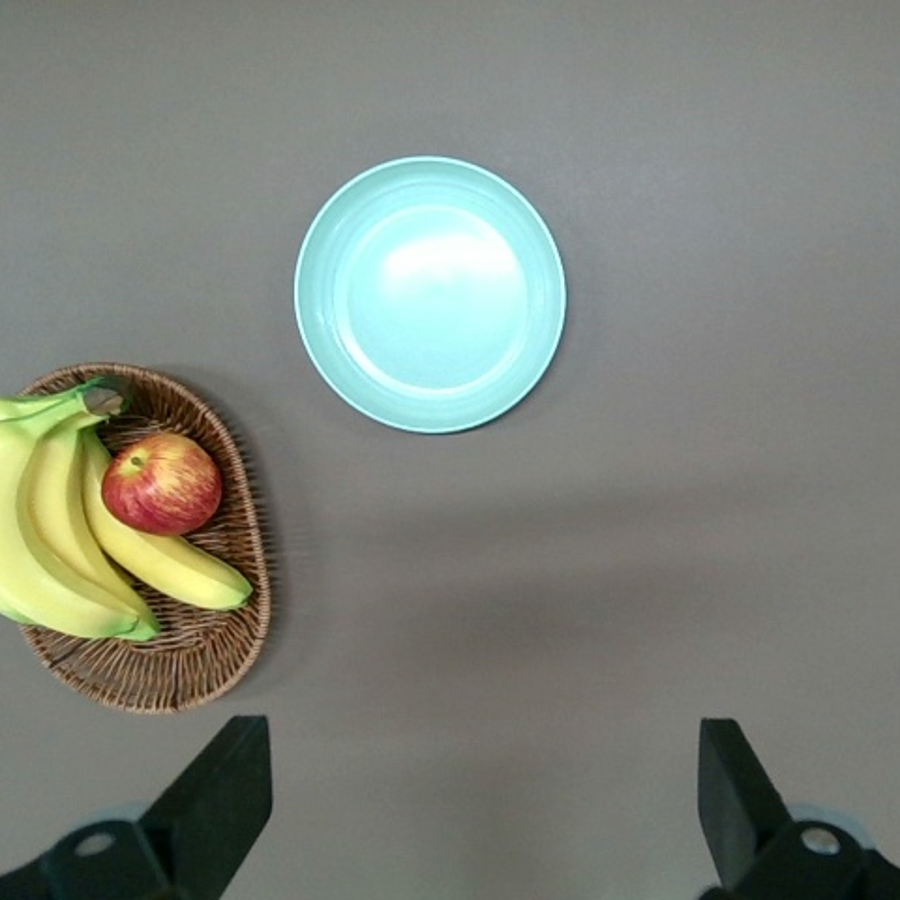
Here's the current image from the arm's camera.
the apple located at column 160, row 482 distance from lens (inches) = 20.0
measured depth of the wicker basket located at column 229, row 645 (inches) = 22.8
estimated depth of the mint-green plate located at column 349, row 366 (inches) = 21.6
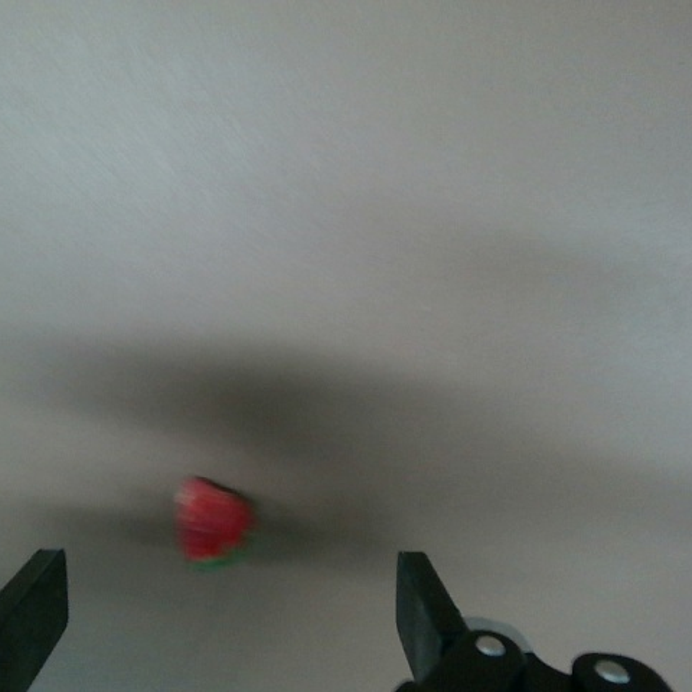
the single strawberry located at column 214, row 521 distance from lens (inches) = 9.3
